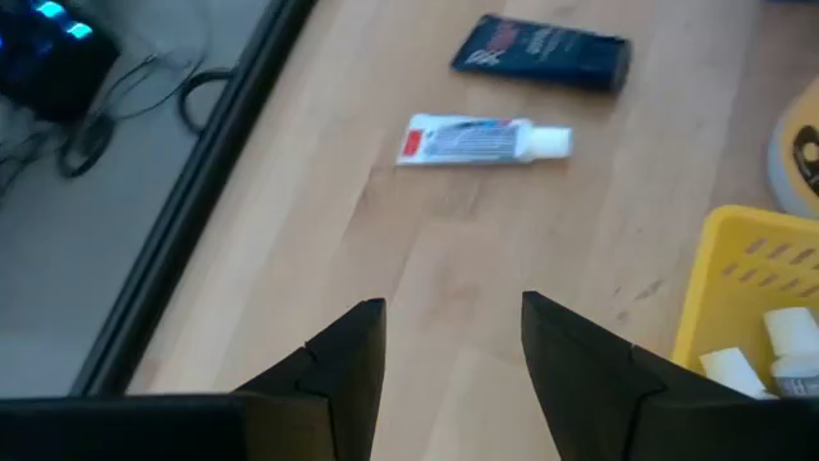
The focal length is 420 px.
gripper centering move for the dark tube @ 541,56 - 6.3 cm to the right, 7.1 cm up
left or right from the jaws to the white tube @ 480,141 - right
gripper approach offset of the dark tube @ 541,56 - 16.0 cm
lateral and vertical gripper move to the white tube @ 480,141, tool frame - 2.8 cm to the right, 2.5 cm up
